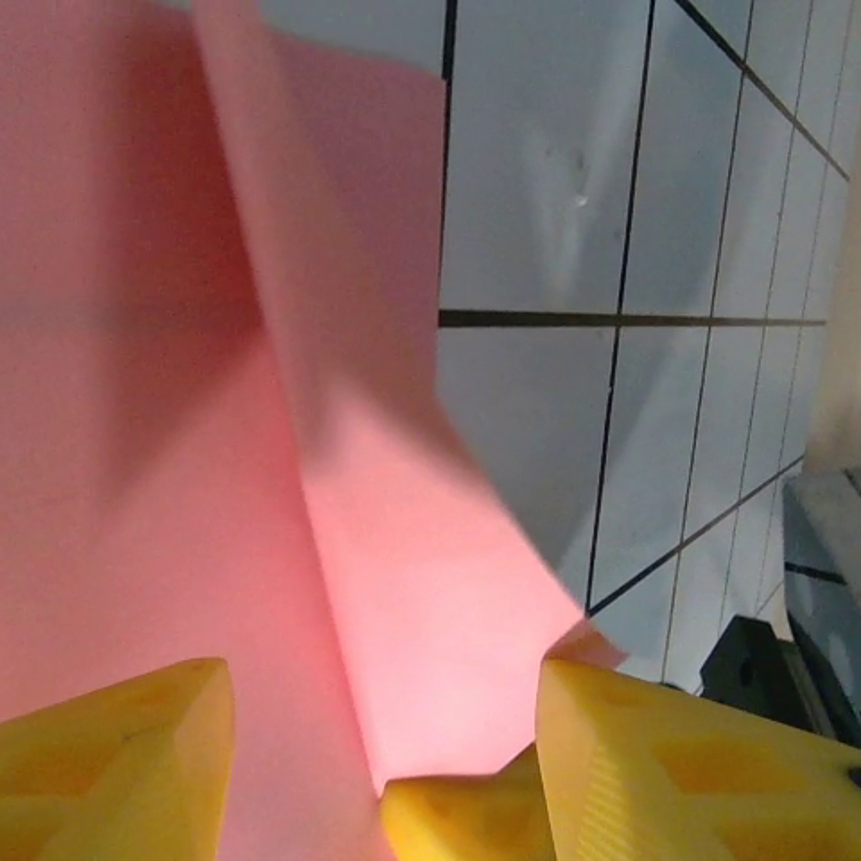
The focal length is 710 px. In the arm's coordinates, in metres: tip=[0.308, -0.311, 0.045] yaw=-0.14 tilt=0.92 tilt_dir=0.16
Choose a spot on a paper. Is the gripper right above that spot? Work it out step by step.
Paper: pixel (185, 447)
Spot straight below the gripper: (211, 614)
Error right in the picture ≈ -0.003 m
Error up in the picture ≈ 0.029 m
Picture right, in the arm's axes = (cos(yaw), sin(yaw)) = (cos(-0.14), sin(-0.14)) = (0.990, -0.140)
Picture up, in the arm's axes = (-sin(yaw), cos(yaw)) = (0.140, 0.990)
Move = error right * picture right + error up * picture up = -0.003 * (0.990, -0.140) + 0.029 * (0.140, 0.990) = (0.001, 0.029) m
Target = tip + move = (0.308, -0.311) + (0.001, 0.029) = (0.309, -0.282) m
Length of the move = sqrt(0.001^2 + 0.029^2) = 0.029 m
Lined up (within 0.02 m)? 0.029 >= 0.02, so no
